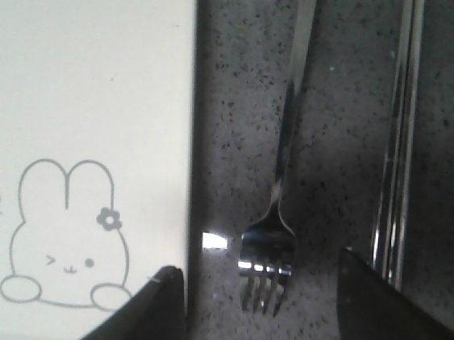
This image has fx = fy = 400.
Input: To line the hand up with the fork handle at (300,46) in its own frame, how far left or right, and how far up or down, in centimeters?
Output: 1.6 cm right and 6.6 cm up
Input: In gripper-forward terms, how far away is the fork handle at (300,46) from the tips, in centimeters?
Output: 8.9 cm
